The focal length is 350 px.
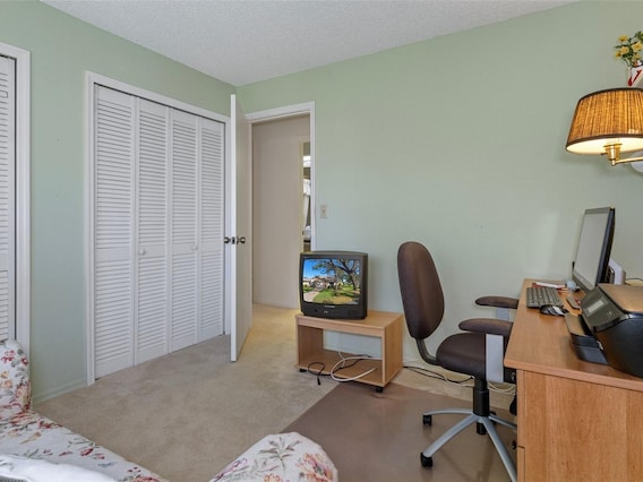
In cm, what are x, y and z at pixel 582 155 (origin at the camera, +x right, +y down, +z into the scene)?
(159, -52, 214)

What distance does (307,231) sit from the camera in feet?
18.7

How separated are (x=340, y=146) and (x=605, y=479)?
259 cm

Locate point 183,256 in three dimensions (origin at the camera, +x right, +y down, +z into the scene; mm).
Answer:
(-1195, 133, 3104)

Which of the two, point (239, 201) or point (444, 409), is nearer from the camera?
point (444, 409)

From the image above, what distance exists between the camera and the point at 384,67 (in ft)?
9.06

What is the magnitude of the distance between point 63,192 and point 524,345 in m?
2.64

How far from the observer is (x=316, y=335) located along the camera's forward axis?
2870mm

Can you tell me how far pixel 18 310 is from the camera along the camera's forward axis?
82.5 inches

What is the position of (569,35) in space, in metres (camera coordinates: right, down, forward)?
(1.52, -1.26, 2.15)

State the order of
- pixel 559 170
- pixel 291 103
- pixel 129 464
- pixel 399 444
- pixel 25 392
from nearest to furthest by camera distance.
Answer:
pixel 129 464 < pixel 25 392 < pixel 399 444 < pixel 559 170 < pixel 291 103

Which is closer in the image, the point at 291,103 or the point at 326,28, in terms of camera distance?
the point at 326,28

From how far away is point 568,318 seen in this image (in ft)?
3.68

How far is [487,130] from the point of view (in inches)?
95.1

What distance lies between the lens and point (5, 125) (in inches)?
80.2

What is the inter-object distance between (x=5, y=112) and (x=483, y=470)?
3.09 m

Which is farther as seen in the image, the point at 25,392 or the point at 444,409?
the point at 444,409

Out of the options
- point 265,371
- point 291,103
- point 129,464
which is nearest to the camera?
point 129,464

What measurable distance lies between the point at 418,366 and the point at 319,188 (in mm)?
1639

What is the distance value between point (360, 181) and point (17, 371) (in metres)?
2.35

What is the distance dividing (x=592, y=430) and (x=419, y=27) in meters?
2.51

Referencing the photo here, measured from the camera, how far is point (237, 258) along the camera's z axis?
280cm

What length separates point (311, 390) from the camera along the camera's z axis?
2.33 meters
